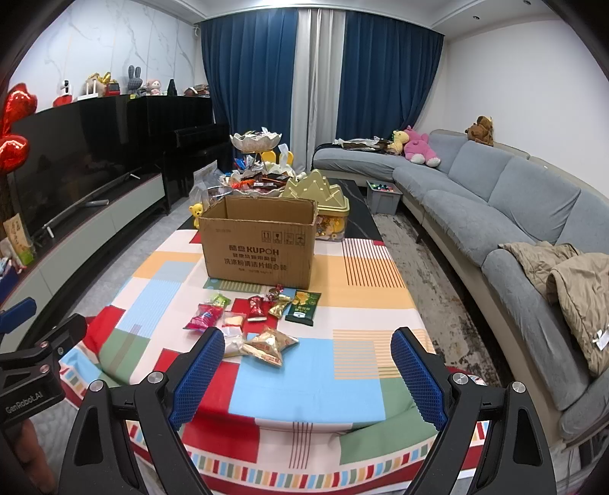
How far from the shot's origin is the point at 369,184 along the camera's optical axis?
6.357 ft

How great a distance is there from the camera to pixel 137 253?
1317 millimetres

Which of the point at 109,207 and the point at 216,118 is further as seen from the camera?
the point at 216,118

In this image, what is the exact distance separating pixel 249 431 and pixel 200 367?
285 millimetres

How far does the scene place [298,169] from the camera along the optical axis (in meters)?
2.79

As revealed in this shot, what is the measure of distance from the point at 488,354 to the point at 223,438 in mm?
1077

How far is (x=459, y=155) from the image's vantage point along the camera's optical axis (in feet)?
5.76

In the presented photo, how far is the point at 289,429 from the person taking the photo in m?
0.27

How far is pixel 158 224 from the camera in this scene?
5.507 feet

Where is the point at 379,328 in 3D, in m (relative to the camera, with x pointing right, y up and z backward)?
(0.138, -0.127, -0.427)

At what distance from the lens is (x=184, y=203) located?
6.787 ft

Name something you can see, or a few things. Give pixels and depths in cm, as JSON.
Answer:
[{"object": "brown cardboard box", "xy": [259, 244], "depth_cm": 44.8}, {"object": "little snack packets", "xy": [259, 320], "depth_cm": 42.3}]

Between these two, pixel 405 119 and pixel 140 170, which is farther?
pixel 405 119

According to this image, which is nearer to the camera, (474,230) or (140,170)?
(474,230)

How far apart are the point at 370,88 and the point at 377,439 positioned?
124.64 inches

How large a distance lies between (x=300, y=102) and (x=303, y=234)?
266.0 cm

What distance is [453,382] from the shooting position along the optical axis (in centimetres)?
6.5

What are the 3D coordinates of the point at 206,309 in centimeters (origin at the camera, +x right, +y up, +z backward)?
(-19.0, -8.9, -40.5)
